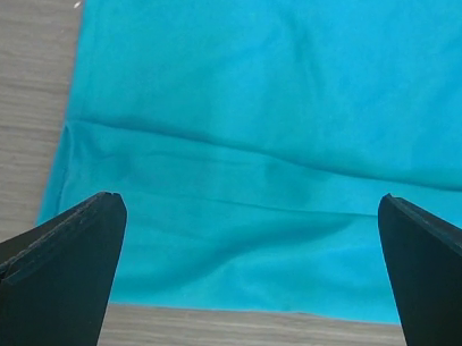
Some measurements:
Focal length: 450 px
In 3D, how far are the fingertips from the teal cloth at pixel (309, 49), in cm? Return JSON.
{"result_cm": 16.5}
